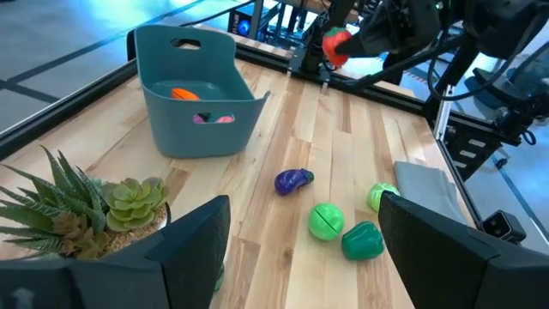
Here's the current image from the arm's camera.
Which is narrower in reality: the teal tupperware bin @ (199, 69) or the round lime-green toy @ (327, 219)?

round lime-green toy

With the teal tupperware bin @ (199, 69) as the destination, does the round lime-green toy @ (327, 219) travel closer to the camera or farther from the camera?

farther

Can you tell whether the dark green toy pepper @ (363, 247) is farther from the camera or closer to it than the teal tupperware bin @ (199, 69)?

closer

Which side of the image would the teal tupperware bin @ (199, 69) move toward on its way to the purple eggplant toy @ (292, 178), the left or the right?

right

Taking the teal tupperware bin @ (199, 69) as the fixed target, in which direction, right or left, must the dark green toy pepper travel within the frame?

left

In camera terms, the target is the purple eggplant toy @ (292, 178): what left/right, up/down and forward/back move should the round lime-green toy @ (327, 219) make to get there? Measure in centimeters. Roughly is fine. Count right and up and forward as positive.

-4, +5, +6

